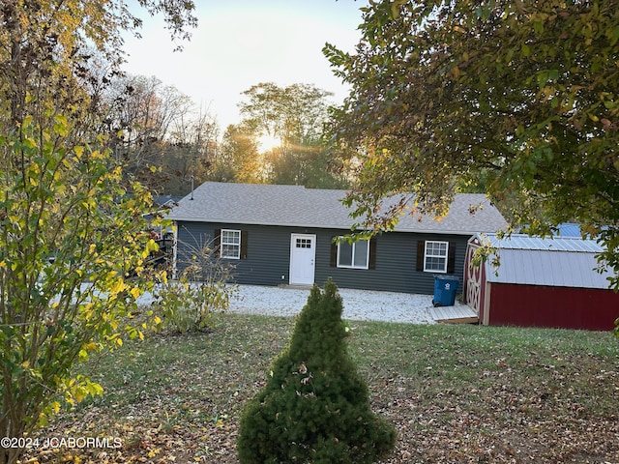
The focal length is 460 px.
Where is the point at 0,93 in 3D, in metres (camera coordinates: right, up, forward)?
(-2.26, 1.02, 3.34)

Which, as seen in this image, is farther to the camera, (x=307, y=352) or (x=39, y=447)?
(x=39, y=447)

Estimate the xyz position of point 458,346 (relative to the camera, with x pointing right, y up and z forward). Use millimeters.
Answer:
(2413, -1851, 7352)

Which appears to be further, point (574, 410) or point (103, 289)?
point (574, 410)

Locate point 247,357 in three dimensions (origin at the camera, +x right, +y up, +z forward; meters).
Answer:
(-0.94, -1.90, 6.89)

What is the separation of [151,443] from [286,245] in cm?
1296

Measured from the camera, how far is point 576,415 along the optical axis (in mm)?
4562

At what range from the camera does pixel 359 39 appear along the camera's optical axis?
12.8 ft

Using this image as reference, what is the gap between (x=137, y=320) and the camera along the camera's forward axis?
9.19 m

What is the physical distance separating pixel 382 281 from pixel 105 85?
14007 mm

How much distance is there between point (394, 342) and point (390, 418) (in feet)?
10.5

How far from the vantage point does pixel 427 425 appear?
439cm

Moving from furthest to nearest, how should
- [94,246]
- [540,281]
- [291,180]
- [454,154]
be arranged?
[291,180], [540,281], [454,154], [94,246]

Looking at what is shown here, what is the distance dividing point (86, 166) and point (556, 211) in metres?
4.07

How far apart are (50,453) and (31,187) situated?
2412mm

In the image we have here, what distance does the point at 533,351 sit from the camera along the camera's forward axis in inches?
270

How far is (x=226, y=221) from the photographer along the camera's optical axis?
16.8 m

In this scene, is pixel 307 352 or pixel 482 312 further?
pixel 482 312

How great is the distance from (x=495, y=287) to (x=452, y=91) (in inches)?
353

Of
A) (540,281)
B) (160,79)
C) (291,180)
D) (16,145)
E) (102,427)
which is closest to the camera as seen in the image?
(16,145)

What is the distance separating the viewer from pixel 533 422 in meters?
4.40

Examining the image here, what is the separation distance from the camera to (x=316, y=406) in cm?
283

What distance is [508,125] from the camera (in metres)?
3.03
